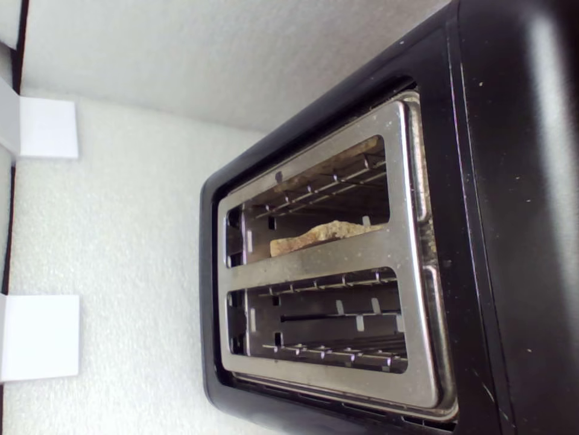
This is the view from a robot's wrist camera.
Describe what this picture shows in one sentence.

A black toaster with a silver metal top sits on a pale textured surface, with a piece of bread in one of its two slots.

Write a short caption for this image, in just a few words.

Bread in a black two-slot toaster

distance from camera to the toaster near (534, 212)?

6.3 inches

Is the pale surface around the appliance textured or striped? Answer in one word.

Textured

